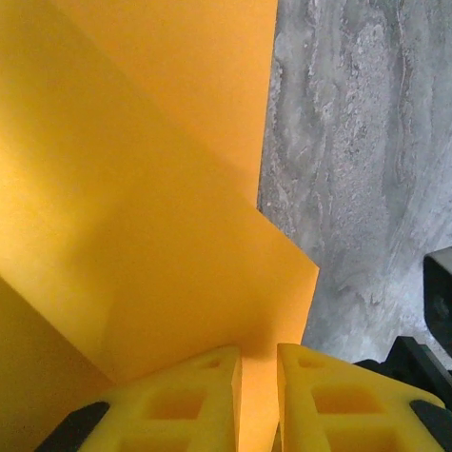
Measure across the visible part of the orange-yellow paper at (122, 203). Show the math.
Actual size ~ 3.9 cm
Edges: (30, 304), (186, 134)
Size in pixels = sqrt((186 - 30)**2 + (304 - 134)**2) = 231 px
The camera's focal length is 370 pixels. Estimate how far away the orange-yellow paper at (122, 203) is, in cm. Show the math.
Distance from the camera = focal length * actual size / size in pixels = 370 * 3.9 / 231 = 6.2 cm
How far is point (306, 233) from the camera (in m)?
0.140
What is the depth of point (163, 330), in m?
0.080
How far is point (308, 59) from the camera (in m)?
0.102
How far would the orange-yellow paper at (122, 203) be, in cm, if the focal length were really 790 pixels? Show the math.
Distance from the camera = focal length * actual size / size in pixels = 790 * 3.9 / 231 = 13.3 cm
